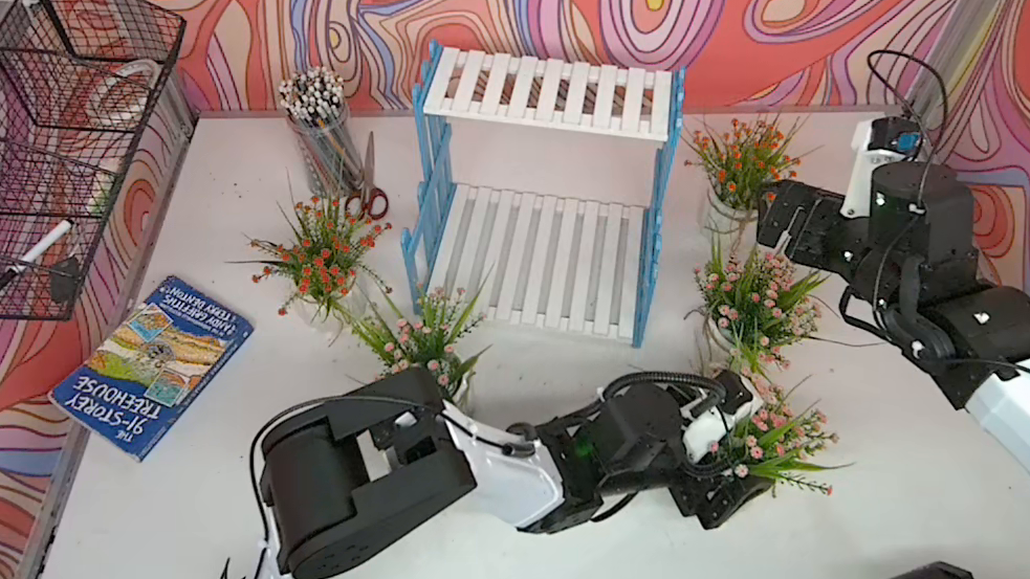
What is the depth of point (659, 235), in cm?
96.3
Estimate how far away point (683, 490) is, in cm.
75.9
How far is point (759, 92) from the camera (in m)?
1.26
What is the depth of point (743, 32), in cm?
116.9
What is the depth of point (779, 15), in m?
1.14
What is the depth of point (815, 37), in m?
1.17
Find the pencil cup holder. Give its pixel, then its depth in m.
(311, 98), 0.986 m
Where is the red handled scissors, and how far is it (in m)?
(371, 202), 1.111 m
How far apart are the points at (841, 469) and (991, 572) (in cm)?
13.8
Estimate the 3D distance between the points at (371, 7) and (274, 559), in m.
0.79
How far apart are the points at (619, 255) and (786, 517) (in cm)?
36.7
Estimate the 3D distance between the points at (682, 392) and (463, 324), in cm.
25.0
